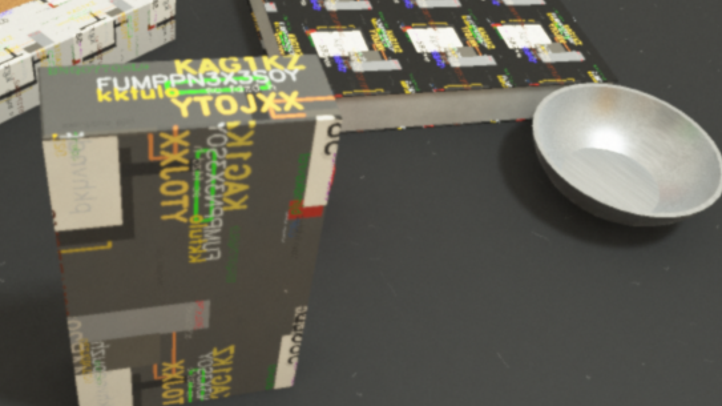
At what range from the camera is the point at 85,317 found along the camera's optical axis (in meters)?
0.34

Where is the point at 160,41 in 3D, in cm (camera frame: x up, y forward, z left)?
(10.8, 59.0, 13.5)

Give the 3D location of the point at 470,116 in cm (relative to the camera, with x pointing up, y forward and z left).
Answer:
(5.7, 58.4, -7.2)

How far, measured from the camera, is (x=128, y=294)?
34.0cm

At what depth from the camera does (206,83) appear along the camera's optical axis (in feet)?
1.00

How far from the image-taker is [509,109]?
23.22 inches

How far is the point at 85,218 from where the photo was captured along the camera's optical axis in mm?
304

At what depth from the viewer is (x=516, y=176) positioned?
558mm

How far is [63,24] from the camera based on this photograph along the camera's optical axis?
53.1 centimetres

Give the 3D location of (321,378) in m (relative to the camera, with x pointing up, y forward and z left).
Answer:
(-0.087, 0.430, 0.020)

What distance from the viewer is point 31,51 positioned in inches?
20.02

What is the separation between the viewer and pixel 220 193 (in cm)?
31.4
